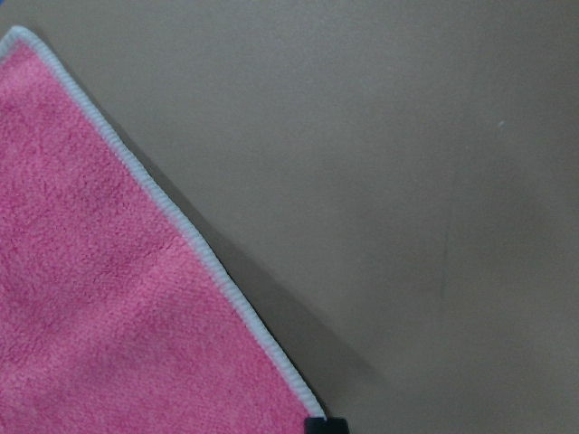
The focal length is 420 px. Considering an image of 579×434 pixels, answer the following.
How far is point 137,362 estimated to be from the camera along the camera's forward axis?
18.3 cm

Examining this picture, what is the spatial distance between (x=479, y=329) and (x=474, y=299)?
12 mm

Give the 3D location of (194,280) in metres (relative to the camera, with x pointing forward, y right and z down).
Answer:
(0.180, -0.041, 0.028)

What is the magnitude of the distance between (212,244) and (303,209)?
4.3 cm

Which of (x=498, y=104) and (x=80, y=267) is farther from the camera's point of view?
(x=80, y=267)

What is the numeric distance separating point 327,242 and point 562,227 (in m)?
0.089

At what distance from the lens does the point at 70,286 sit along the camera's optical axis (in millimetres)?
192

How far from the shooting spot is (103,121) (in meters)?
0.192

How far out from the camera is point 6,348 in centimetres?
19.5

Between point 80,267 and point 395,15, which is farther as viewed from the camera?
point 80,267

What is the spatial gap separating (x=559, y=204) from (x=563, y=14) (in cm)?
7.2

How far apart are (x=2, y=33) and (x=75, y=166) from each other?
78 millimetres

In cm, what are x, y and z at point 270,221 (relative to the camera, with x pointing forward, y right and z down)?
(17.8, -0.8, 0.2)

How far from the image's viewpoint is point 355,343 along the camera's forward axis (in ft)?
0.564

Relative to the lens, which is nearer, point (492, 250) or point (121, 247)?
point (492, 250)

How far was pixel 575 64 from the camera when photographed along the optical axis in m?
0.155

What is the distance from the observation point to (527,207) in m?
0.159

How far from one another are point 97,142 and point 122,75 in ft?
0.108

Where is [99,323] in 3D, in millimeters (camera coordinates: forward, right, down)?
(186, -85, 48)

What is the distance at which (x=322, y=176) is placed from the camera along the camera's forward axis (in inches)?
6.84

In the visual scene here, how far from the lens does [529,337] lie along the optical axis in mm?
159
